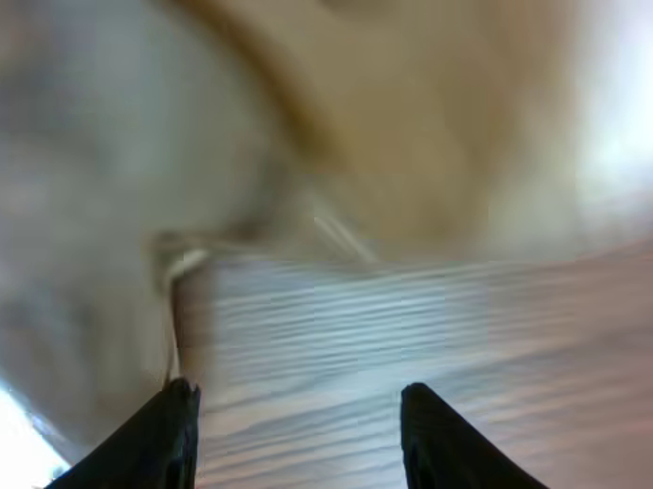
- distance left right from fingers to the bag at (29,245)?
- left: 7.6 cm
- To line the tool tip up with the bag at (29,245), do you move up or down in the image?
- up
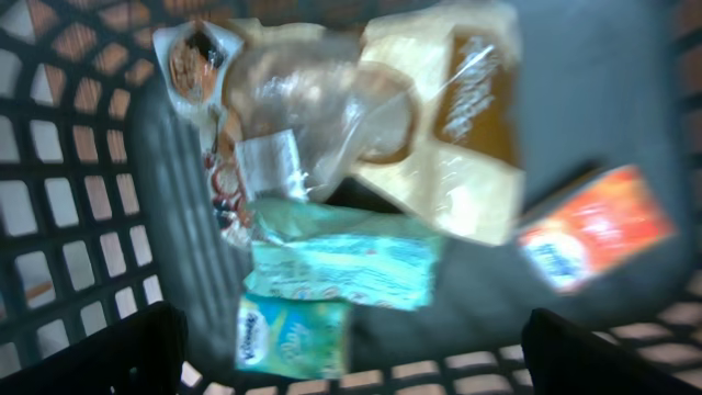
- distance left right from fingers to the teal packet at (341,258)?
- left: 0.7 cm
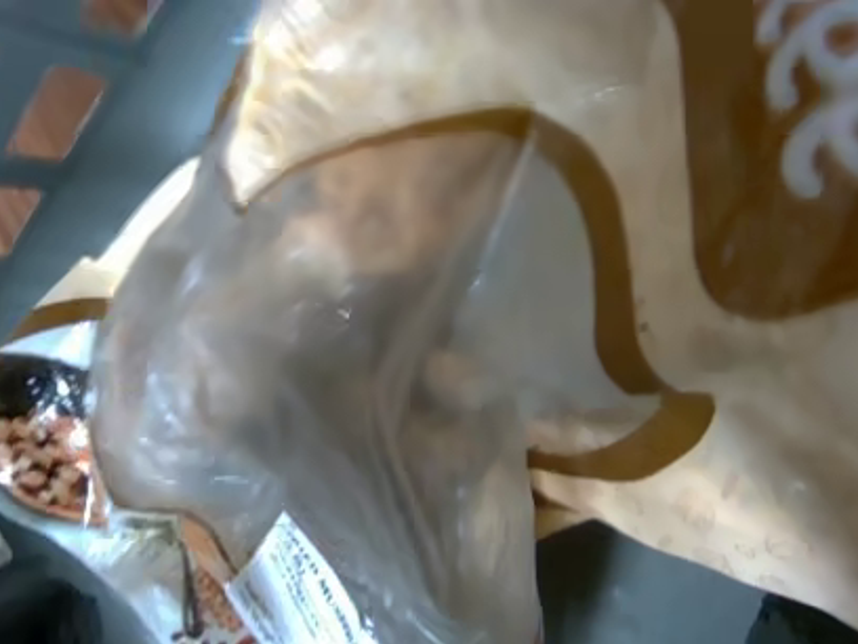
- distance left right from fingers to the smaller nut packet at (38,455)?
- left: 8.5 cm
